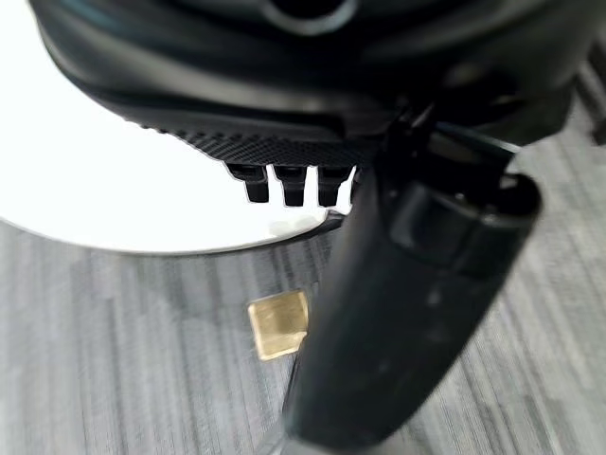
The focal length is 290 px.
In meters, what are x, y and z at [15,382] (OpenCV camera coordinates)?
(-0.654, 0.314, 0.610)

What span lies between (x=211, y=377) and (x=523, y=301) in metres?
0.66

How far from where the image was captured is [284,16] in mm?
42

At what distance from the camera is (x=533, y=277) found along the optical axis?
60.5 cm

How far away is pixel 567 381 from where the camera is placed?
553mm

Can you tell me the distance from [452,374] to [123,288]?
72.4 centimetres

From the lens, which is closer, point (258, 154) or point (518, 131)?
point (518, 131)

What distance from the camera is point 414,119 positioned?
0.05 metres

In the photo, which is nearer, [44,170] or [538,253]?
[44,170]

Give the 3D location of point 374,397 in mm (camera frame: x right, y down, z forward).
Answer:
(14, 38, 69)

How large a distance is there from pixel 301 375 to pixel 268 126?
0.06m

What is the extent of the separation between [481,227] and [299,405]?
0.07 m

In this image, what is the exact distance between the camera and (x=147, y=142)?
0.918ft

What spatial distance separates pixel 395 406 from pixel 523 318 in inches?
26.18

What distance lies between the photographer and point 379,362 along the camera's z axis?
6.3 cm

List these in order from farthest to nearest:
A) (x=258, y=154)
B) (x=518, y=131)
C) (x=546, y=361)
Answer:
(x=546, y=361), (x=258, y=154), (x=518, y=131)

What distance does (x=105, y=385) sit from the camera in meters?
0.60

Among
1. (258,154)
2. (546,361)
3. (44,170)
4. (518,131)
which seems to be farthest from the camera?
(546,361)

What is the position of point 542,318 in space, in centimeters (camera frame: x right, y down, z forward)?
(45.5, 16.3, 58.5)

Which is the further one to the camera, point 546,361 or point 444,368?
point 546,361

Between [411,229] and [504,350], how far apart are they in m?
0.67

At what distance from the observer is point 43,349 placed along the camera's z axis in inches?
24.66

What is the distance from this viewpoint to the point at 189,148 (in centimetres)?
27.7
